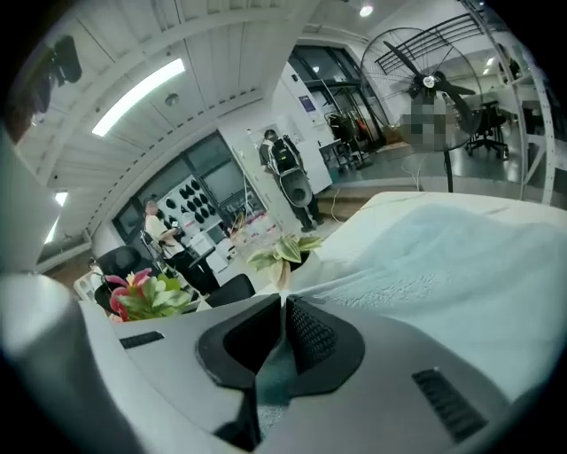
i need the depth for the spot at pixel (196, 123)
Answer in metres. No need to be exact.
From the look of it, the spot at pixel (196, 123) is 1.9 metres from the camera.
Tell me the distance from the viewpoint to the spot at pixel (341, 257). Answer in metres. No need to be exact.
The z-distance from the camera to the spot at pixel (341, 257) is 0.2 metres.
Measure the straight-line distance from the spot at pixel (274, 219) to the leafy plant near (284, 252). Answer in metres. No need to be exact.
The spot at pixel (274, 219) and the leafy plant near (284, 252) sit about 2.4 metres from each other.
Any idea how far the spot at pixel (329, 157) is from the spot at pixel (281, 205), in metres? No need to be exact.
The direct distance between the spot at pixel (329, 157) and the spot at pixel (281, 205) works out to 1.7 metres.
